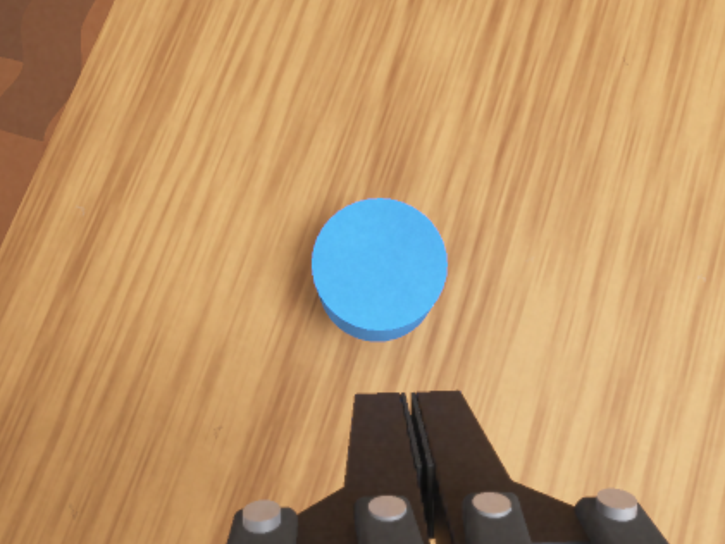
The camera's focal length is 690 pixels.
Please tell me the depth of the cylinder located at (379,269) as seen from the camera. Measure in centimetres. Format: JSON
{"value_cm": 20.8}
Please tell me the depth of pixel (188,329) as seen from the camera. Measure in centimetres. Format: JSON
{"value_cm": 23.6}
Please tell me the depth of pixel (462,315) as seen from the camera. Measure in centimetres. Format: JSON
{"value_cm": 23.7}
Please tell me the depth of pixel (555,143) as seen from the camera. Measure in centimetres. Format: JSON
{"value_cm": 25.0}
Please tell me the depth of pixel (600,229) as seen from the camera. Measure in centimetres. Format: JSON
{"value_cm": 24.4}
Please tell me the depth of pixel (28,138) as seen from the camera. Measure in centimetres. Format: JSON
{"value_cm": 25.1}
